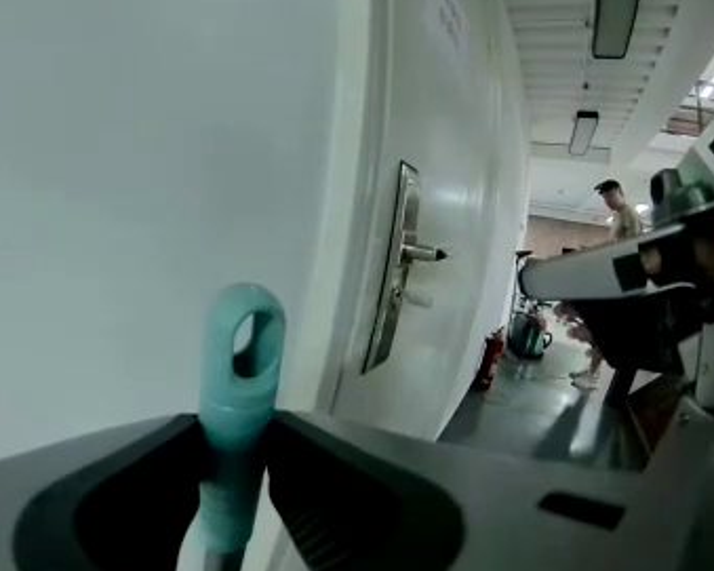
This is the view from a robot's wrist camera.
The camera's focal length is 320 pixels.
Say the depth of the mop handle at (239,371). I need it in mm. 90 millimeters or so.
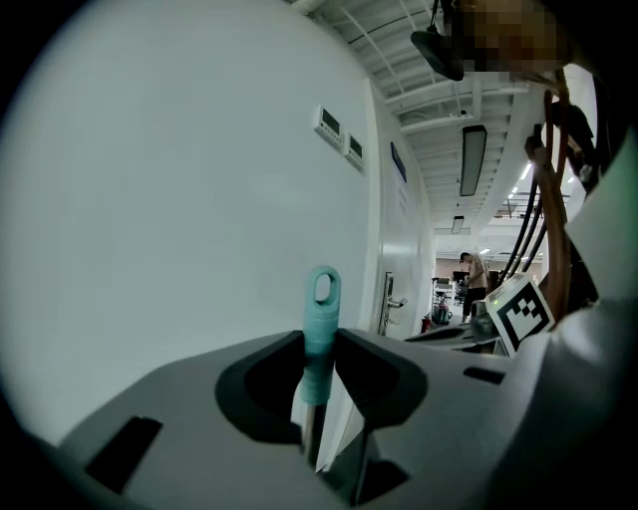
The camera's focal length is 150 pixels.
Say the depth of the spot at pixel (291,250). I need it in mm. 253 millimeters or so.
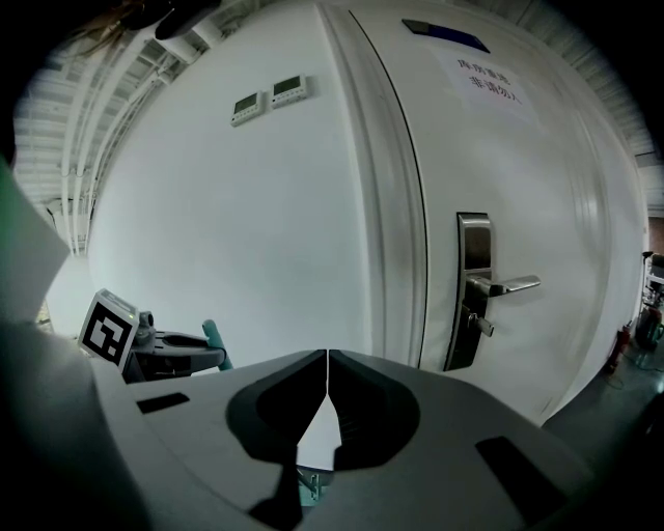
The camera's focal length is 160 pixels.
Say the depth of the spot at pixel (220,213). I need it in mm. 320 millimeters or so.
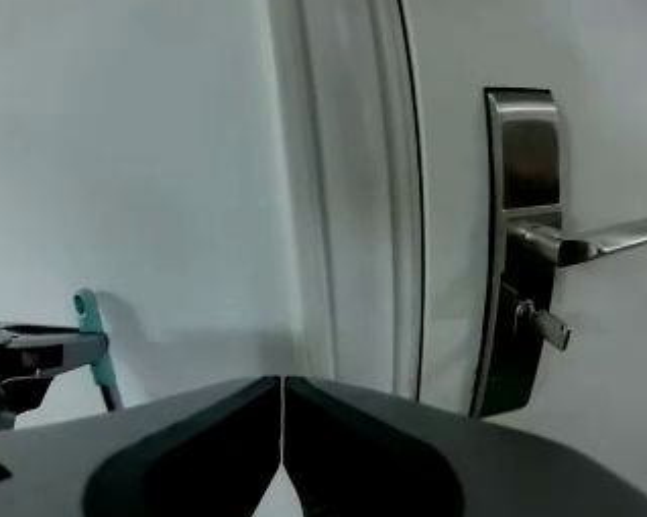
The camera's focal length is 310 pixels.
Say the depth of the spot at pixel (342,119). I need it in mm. 209 millimeters or so.
